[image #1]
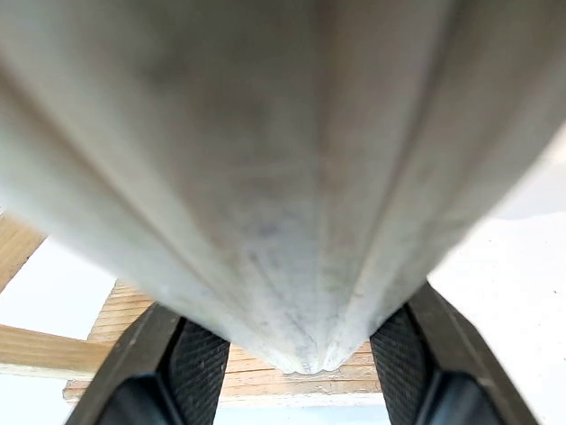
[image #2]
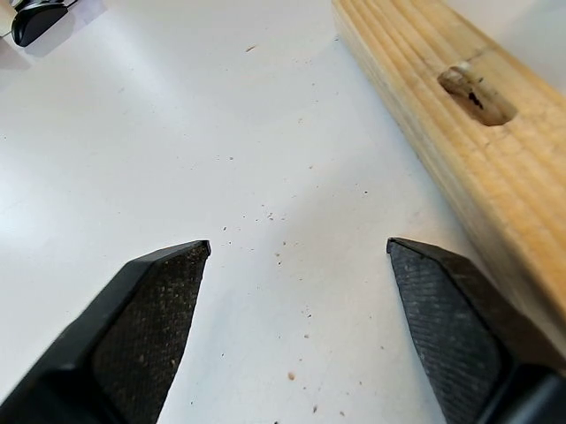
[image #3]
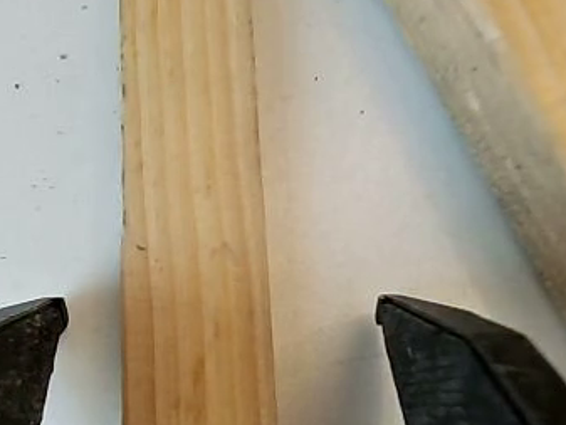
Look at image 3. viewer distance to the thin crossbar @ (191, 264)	4 inches
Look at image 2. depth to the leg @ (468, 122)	4 inches
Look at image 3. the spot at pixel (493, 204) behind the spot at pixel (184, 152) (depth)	1 inch
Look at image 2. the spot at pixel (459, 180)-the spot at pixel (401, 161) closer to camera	The spot at pixel (459, 180)
